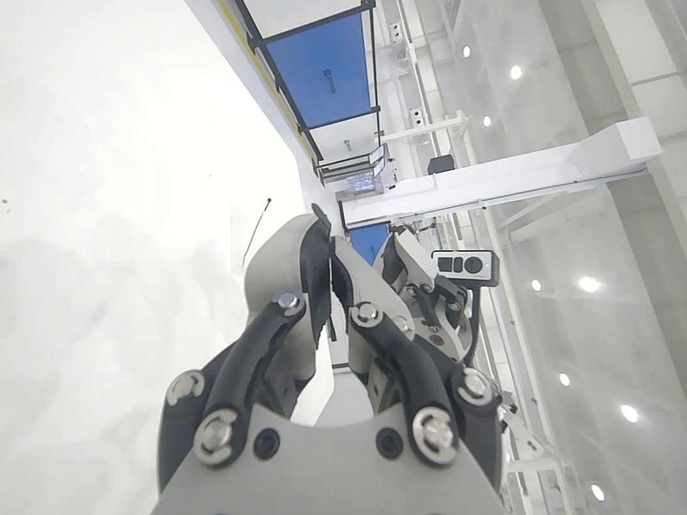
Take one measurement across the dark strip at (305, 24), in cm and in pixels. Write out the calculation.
Real size ≈ 82.1 cm
Edge pixels: (250, 44), (374, 1)
Size in pixels = √((374 - 250)² + (44 - 1)²) = 131 px
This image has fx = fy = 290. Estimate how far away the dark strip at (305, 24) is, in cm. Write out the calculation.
Depth = focal length × real size / size in pixels = 290 × 82.1 / 131 = 181.7 cm
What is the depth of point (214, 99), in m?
0.366
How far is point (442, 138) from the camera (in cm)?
460.2
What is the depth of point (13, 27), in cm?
15.0
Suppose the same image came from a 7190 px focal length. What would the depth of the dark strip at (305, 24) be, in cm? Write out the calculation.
Depth = focal length × real size / size in pixels = 7190 × 82.1 / 131 = 4506.1 cm
